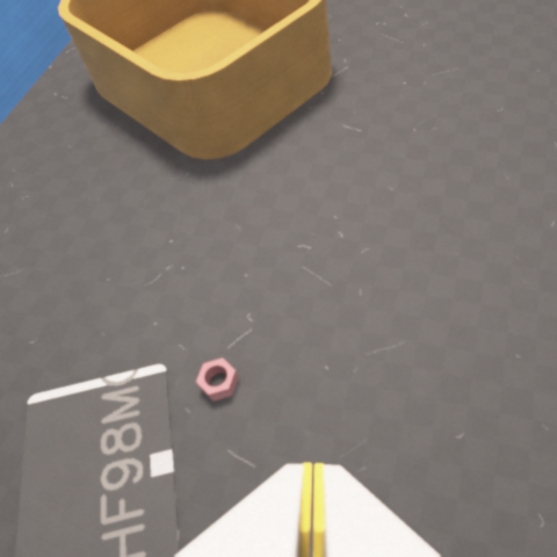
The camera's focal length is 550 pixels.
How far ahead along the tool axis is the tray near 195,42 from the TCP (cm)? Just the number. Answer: 22.5
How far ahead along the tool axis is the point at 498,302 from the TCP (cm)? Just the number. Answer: 9.5
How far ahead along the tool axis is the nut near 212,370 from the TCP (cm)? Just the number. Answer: 8.3
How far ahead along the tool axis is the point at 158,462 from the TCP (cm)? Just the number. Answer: 6.4
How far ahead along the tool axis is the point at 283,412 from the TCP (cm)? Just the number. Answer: 7.3
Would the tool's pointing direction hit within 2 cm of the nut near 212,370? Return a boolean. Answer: false
